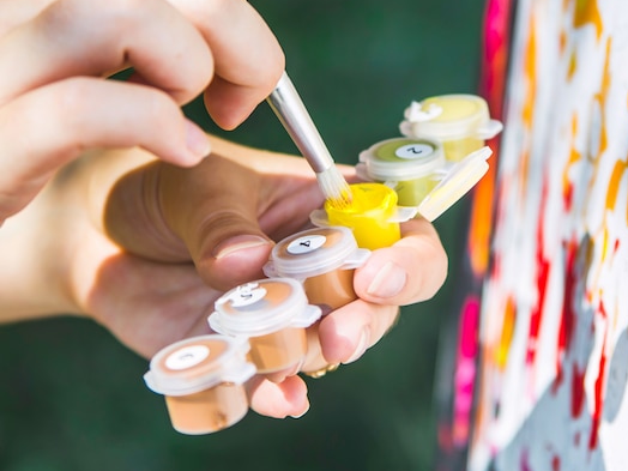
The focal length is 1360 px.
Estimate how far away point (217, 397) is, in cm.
35.2
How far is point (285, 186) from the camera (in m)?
0.486
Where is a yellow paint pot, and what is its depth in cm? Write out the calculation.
Pixel: (451, 124)
Opposite edges: (404, 118), (501, 128)
Apparent span = √((501 − 404)² + (128 − 118)²) = 98 px
True span ≈ 3.2 cm
Distance = focal length × true span / apparent span = 1360 × 3.2 / 98 = 44.4 cm
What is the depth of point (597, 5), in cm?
46.7
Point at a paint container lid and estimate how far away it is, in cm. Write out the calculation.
Pixel: (263, 308)
Opposite edges: (209, 316), (316, 306)
Apparent span = √((316 − 209)² + (316 − 306)²) = 107 px
True span ≈ 2.9 cm
Distance = focal length × true span / apparent span = 1360 × 2.9 / 107 = 36.9 cm
